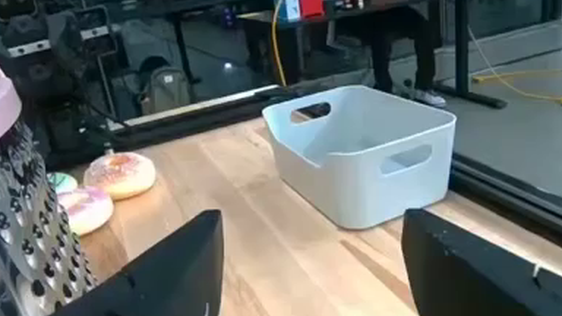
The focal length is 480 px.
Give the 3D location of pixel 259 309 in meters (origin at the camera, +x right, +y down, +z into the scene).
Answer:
(-0.016, 0.112, 0.355)

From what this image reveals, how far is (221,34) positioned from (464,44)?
1.93 meters

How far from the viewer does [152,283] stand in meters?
0.07

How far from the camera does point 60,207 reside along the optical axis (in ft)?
0.92

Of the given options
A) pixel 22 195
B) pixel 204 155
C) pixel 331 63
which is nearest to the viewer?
pixel 22 195

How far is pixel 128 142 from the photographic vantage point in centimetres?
80.7

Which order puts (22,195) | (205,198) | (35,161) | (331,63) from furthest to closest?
(331,63) → (205,198) → (35,161) → (22,195)

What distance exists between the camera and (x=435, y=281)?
0.09 metres

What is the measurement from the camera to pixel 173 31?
12.484 ft

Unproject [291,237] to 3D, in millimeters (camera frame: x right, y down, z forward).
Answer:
(10, 73, 440)

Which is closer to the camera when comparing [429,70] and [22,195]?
[22,195]

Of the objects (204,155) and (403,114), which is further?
(204,155)

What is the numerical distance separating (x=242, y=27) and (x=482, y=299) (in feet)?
13.08

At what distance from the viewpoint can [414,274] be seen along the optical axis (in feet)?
0.32

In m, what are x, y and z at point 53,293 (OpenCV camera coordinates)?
(-0.104, 0.062, 0.216)

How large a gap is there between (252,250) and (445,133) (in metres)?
0.21

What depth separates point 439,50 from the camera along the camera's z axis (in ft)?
13.72

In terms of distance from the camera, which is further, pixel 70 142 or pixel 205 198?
pixel 70 142

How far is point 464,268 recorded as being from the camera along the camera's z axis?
0.259 ft

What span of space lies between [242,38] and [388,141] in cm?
352.1

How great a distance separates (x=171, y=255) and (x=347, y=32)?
11.683 ft

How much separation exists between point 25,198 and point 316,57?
3.40m

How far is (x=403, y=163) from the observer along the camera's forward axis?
46.1 cm
